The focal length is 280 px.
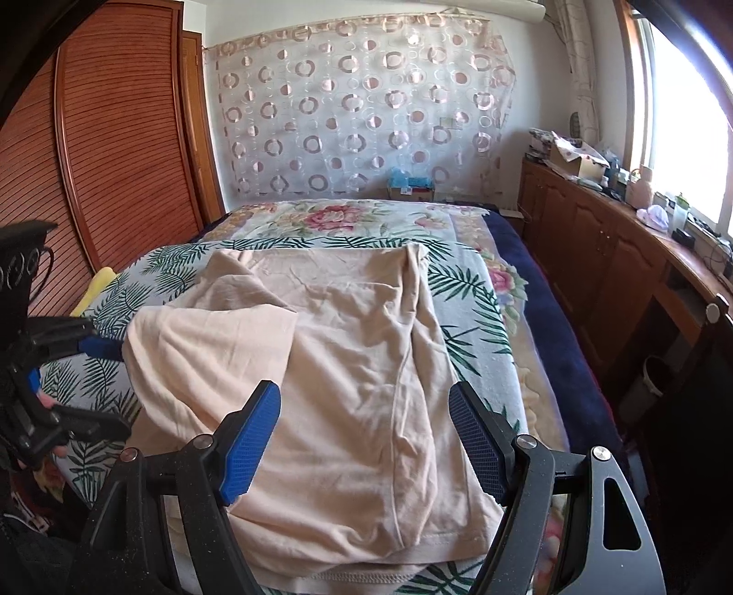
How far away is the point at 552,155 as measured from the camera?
1209 millimetres

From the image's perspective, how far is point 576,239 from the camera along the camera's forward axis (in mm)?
1103

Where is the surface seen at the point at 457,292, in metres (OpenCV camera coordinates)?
(0.105, -0.024, 0.308)

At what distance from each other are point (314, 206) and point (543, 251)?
1369 mm

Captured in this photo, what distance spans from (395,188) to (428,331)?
1.70 metres

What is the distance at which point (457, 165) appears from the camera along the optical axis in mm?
1693

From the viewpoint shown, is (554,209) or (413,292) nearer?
(413,292)

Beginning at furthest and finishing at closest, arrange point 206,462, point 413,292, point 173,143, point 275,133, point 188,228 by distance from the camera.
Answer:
point 275,133 > point 188,228 > point 173,143 > point 413,292 > point 206,462

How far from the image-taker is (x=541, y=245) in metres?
1.49

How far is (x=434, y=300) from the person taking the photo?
11.76 inches

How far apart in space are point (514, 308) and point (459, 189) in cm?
141.6

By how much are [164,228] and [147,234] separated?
0.10m

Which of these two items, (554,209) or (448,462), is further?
(554,209)

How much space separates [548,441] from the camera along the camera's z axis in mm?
393

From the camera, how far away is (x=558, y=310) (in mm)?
672

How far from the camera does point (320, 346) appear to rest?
241 mm

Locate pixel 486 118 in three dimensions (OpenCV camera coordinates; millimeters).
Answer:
(811, -1295, 1429)
